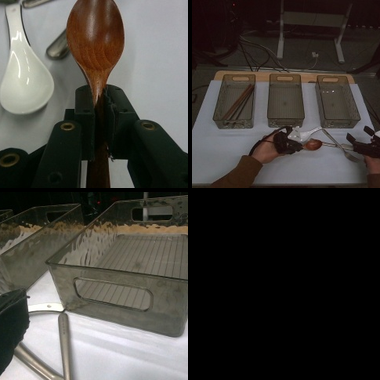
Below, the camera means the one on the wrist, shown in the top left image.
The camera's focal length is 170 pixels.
A string stretched from the spot at pixel column 106, row 85 to the wooden spoon seen at column 95, row 38 would measure three centimetres.
The vector from the spot at pixel column 5, row 122 to the spot at pixel column 88, row 88 has a length of eight centimetres.
Depth comparison of the wooden spoon seen at column 95, row 38 and the spot at pixel column 22, row 125: the farther is the spot at pixel column 22, row 125.
In this image, the spot at pixel column 51, row 66 is behind the spot at pixel column 88, row 88 by roughly six centimetres.
The distance between the lens and the spot at pixel column 50, row 59 is sixteen centimetres.
